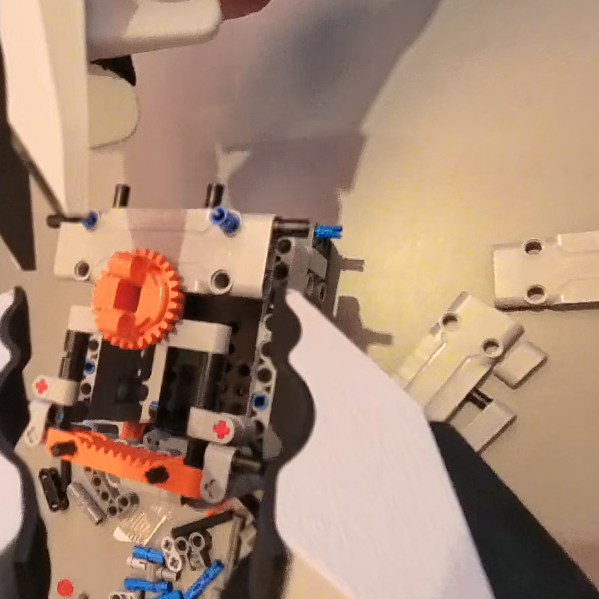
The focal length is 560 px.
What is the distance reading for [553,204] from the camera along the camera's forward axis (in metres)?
0.234

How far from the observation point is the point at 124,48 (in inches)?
5.46

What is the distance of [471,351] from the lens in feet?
0.734

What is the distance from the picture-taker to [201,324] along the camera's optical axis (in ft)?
0.504

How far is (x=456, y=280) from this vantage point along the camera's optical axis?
9.33 inches

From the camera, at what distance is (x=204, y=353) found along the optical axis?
0.154 m

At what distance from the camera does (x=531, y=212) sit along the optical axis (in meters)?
0.236

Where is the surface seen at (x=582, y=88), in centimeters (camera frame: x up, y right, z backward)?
(7.2, 9.1, -24.0)

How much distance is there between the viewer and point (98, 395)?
0.526 feet

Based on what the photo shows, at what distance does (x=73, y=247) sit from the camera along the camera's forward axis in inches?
6.63
